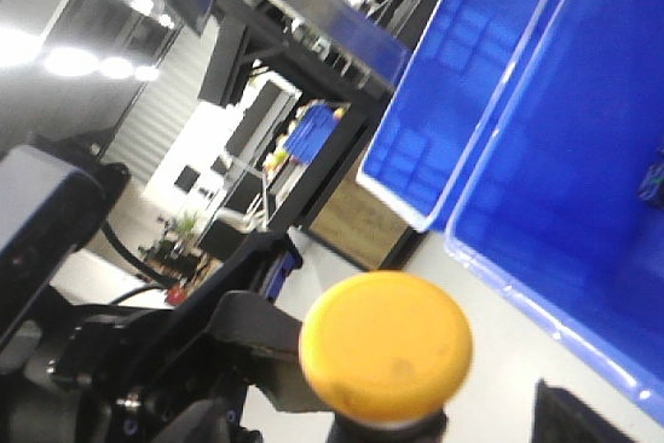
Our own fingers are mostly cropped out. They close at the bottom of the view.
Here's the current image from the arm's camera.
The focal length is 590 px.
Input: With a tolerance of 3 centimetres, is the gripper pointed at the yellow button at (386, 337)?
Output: Yep
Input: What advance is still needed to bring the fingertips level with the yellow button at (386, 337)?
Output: 1.7 centimetres along the approach axis.
